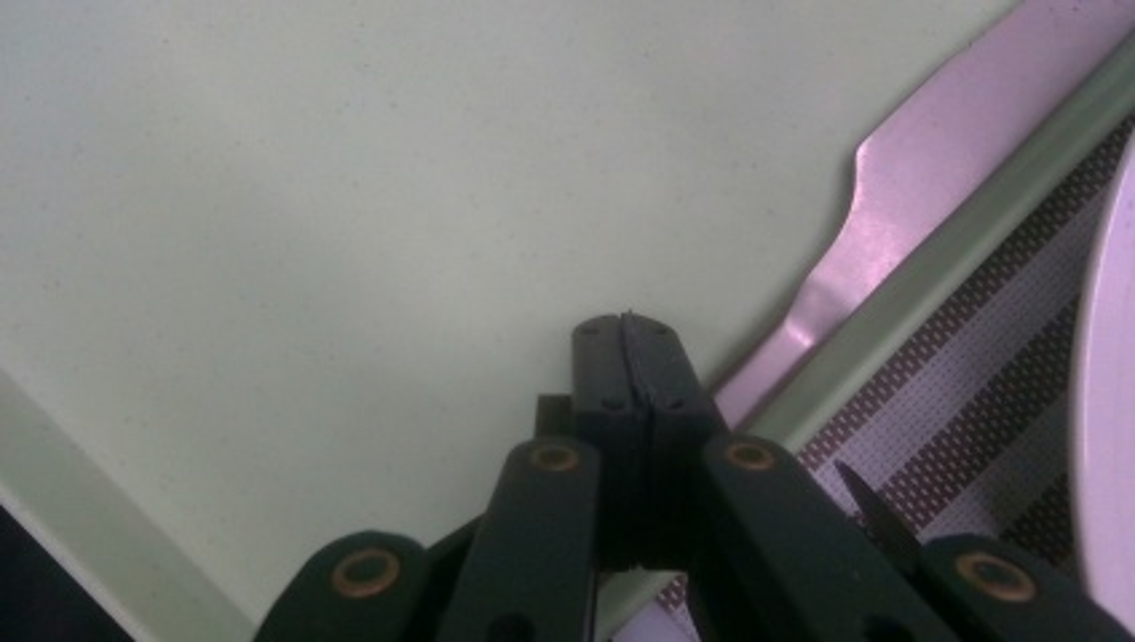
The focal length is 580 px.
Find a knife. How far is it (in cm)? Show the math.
Pixel: (986, 100)
Edge pixels: (862, 144), (942, 223)
Apparent size = √((942 - 862)² + (223 - 144)²) = 112 px
Actual size ≈ 2.1 cm
Distance = focal length × actual size / apparent size = 580 × 2.1 / 112 = 10.9 cm
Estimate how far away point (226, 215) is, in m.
0.118
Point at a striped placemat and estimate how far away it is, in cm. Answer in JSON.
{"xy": [948, 432], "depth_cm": 11.2}
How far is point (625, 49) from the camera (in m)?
0.116
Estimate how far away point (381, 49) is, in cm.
11.7
